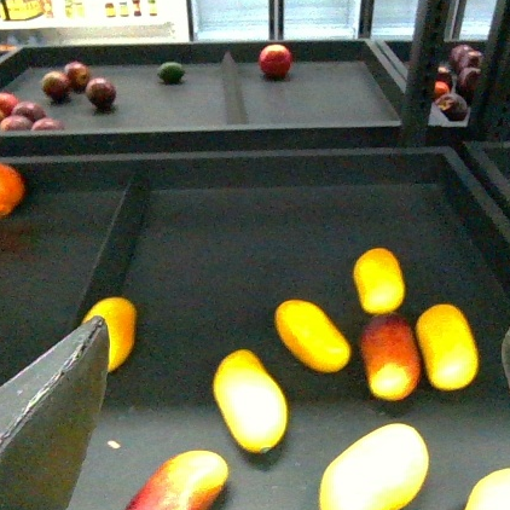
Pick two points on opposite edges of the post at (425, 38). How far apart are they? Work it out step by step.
Real span ≈ 5.5 cm
Endpoints: (412, 36), (443, 41)
Apparent span = sqrt((443 - 412)^2 + (41 - 36)^2) = 31 px
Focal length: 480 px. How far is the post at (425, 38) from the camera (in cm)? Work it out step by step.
Distance = focal length * real span / apparent span = 480 * 5.5 / 31 = 85.2 cm
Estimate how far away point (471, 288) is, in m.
0.709
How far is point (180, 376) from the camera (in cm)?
58.1
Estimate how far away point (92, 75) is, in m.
1.506
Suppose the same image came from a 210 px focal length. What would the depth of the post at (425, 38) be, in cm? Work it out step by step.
Distance = focal length * real span / apparent span = 210 * 5.5 / 31 = 37.3 cm
